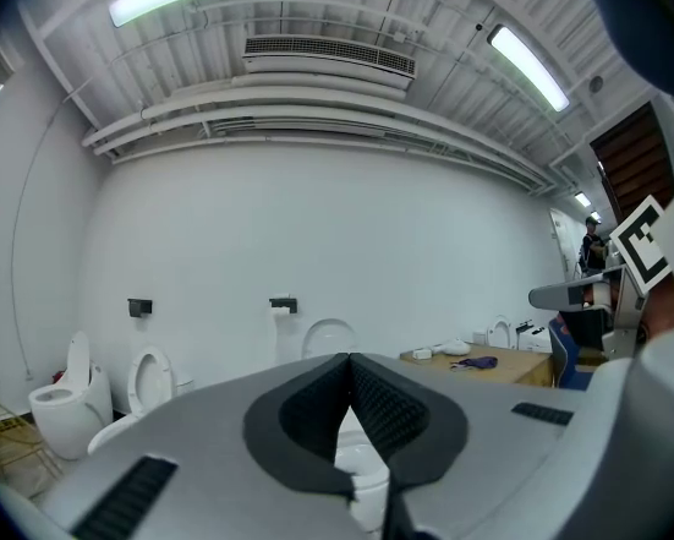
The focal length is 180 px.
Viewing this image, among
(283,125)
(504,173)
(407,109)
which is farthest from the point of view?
(504,173)

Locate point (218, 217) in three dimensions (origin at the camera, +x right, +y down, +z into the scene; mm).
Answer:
(-904, -394, 1255)

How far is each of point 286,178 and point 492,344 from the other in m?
2.118

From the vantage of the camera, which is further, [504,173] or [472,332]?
[504,173]

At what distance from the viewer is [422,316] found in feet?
4.458

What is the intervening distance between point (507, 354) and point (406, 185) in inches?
63.12

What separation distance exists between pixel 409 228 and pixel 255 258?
1.255m

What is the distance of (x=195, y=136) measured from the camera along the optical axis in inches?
50.00

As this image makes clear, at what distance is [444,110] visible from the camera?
52.52 inches

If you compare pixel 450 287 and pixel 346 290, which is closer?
pixel 346 290

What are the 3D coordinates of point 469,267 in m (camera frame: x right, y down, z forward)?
(1.266, -0.019, 1.541)

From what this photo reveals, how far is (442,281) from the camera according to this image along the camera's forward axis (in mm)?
1455

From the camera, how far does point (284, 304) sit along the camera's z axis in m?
1.143

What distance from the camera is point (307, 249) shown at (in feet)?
4.340

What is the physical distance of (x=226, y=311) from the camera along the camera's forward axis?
44.93 inches

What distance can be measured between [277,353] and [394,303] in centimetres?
90.2

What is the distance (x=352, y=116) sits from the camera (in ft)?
4.054

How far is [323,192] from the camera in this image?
1.437 metres

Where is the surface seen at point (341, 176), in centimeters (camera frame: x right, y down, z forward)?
(3.7, -80.6, 149.9)

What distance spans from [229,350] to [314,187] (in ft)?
4.467

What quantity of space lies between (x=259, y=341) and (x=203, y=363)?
440mm

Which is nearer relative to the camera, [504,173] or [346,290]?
[346,290]

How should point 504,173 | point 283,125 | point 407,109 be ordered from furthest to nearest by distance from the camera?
point 504,173 → point 283,125 → point 407,109
